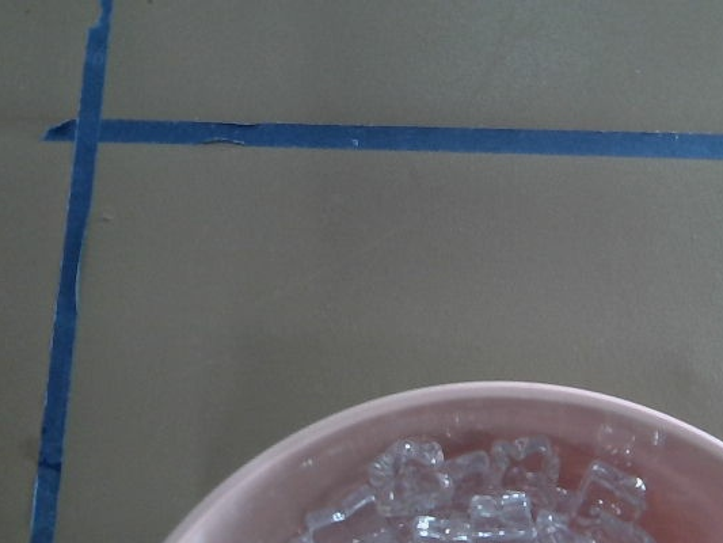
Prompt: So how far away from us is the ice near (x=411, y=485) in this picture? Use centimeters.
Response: 19.8

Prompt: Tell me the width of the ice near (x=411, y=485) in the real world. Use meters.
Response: 0.022

